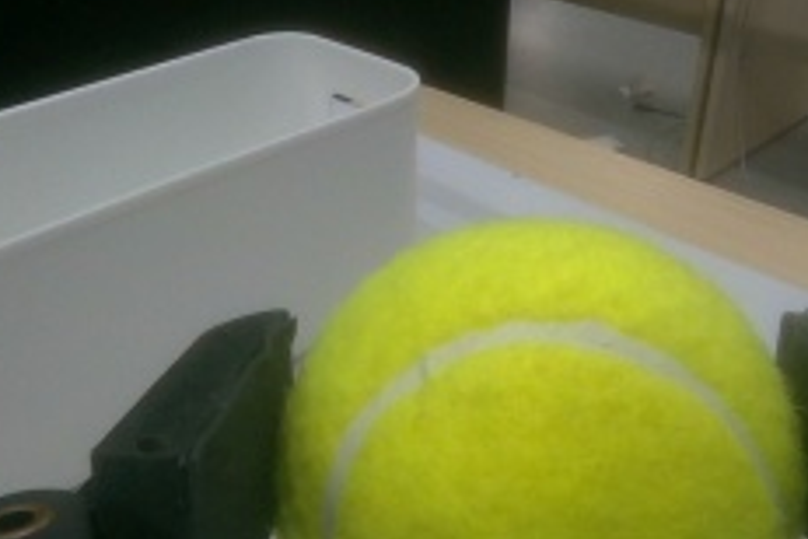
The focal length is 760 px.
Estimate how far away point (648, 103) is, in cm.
221.8
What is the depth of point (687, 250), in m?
0.365
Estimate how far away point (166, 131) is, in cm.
31.4
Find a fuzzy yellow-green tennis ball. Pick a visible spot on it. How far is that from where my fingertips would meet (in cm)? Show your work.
Where the fingertips would meet: at (524, 352), depth ≈ 11.2 cm
Fuzzy yellow-green tennis ball: at (543, 477), depth ≈ 7.1 cm
Ahead = object depth - fingertip depth = 7.1 - 11.2 = -4.1 cm
Right of the fingertips ≈ -0.1 cm
Down from the fingertips ≈ 0.9 cm
Distance = √(ahead² + right² + down²) = √((-4.1)² + (-0.1)² + 0.9²) = 4.2 cm
